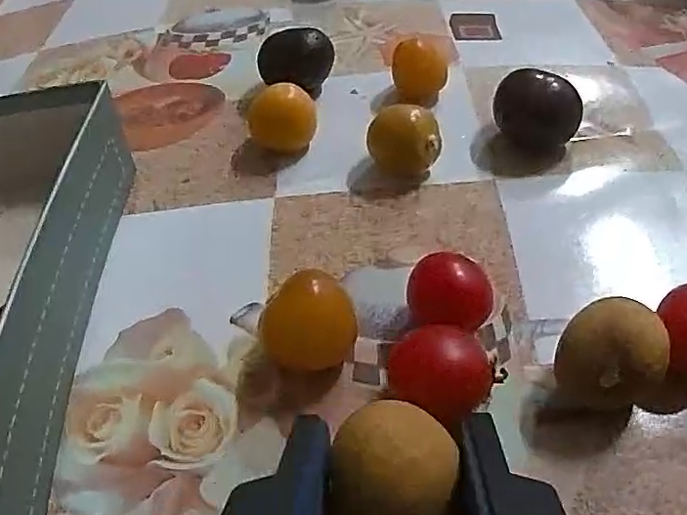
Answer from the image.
Suppose the green-walled tray at pixel (64,293) moved straight down the image without any sideways drift. Would it end up in the right half of the frame?

No

If pixels are streamed from the bottom row upward, does the round yellow-brown fruit at pixel (393,470) arrive before the orange tomato at pixel (308,320)?

Yes

